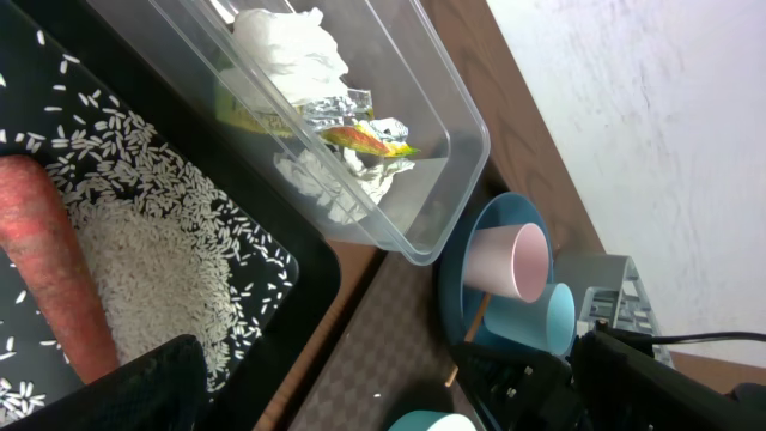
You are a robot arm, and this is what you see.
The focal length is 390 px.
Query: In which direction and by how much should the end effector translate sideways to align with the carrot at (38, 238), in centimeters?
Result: Left 15.6cm.
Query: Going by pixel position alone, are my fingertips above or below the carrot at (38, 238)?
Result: Below.
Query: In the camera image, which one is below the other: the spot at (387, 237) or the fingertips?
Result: The fingertips.
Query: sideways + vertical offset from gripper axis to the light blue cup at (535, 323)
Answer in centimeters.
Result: Right 15.4cm, down 20.2cm.
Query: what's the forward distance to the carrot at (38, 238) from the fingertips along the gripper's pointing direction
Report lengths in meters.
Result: 0.081m.
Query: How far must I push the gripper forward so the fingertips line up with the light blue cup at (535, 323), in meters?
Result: 0.238m.
